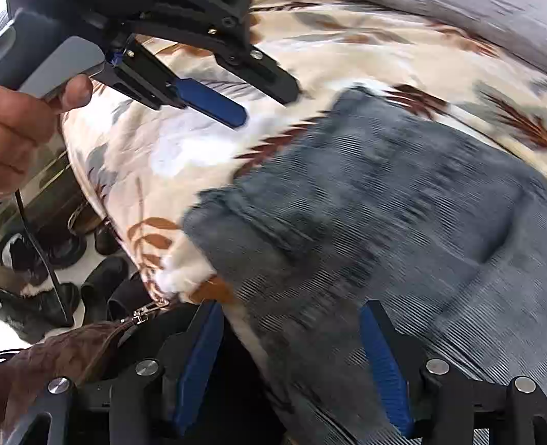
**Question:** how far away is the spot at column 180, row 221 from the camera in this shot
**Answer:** roughly 9 in

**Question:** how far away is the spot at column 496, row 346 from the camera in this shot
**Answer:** roughly 5 in

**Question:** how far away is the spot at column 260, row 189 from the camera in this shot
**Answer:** roughly 8 in

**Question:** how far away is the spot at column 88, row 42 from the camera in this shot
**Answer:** roughly 5 in

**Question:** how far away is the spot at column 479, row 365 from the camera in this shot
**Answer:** roughly 4 in

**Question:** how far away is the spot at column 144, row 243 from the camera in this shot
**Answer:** roughly 9 in

